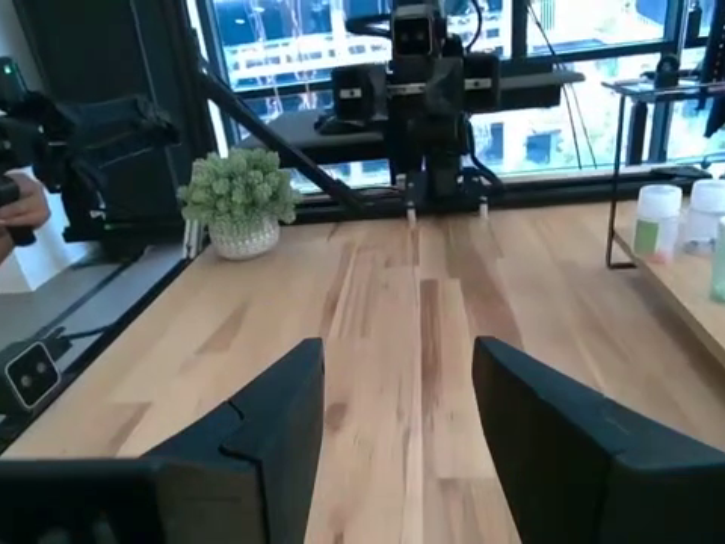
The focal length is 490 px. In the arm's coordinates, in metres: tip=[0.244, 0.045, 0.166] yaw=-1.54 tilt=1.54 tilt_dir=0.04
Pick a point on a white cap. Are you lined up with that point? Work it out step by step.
White cap: pixel (660, 197)
Where the gripper would land if lowered straight down: below the image
Error right in the image ≈ 0.238 m
Error up in the image ≈ 0.316 m
Image right, in the arm's axes = (cos(yaw), sin(yaw)) = (cos(-1.54), sin(-1.54)) = (0.031, -1.000)
Image up, in the arm's axes = (-sin(yaw), cos(yaw)) = (1.000, 0.031)
Move = error right × image right + error up × image up = 0.238 × (0.031, -1.000) + 0.316 × (1.000, 0.031) = (0.323, -0.228) m
Target = tip + move = (0.244, 0.045) + (0.323, -0.228) = (0.567, -0.183) m
Distance to move = √(0.323² + (-0.228)²) = 0.395 m
Lined up (within 0.02 m)? 0.395 ≥ 0.02, so no
